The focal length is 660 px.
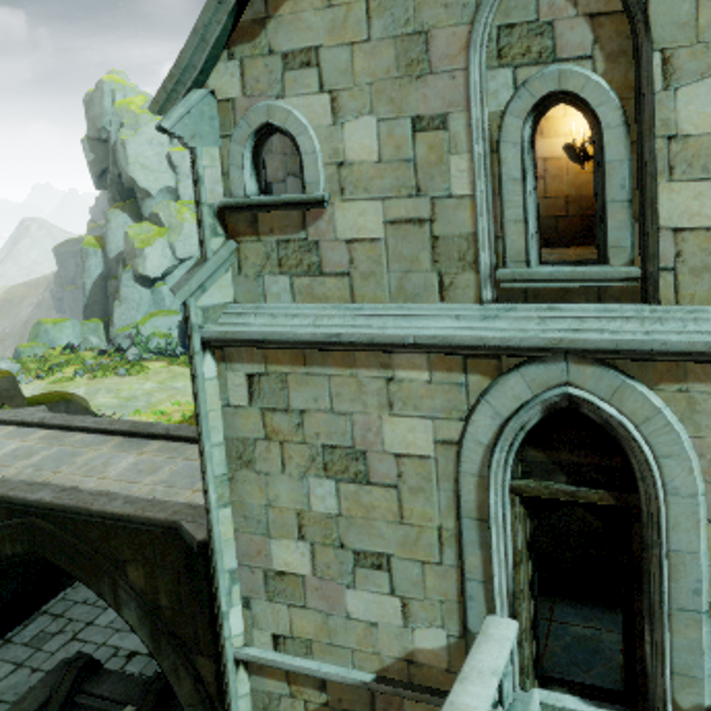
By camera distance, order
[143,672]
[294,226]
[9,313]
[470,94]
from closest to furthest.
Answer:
1. [470,94]
2. [294,226]
3. [143,672]
4. [9,313]

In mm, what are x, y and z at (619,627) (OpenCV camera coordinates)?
(3566, 3548, 9529)

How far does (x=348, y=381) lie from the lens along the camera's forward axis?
27.1ft

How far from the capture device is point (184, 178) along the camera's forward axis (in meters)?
51.5

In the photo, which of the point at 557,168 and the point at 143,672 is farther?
the point at 143,672

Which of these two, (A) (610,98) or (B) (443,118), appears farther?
(B) (443,118)

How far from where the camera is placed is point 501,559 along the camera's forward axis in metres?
8.04

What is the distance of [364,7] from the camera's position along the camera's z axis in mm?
7038

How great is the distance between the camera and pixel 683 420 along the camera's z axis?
6.83 metres

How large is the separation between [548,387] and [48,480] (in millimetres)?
12872

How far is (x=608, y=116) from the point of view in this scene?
6450mm

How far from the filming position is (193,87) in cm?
800

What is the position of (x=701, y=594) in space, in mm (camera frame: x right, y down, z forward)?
(3596, 2395, 7237)

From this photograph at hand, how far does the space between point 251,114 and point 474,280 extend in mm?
3455

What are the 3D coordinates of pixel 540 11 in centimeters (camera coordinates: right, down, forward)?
(196, -365, 642)

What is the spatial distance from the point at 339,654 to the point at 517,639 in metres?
2.43

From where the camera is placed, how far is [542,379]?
723 cm

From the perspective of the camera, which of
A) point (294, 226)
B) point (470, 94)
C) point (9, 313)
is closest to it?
point (470, 94)

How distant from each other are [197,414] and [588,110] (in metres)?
6.42

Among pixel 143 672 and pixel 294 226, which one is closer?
pixel 294 226

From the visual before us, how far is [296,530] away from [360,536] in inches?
35.9

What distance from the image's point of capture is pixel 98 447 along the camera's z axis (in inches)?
697

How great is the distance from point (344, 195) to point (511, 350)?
8.81ft
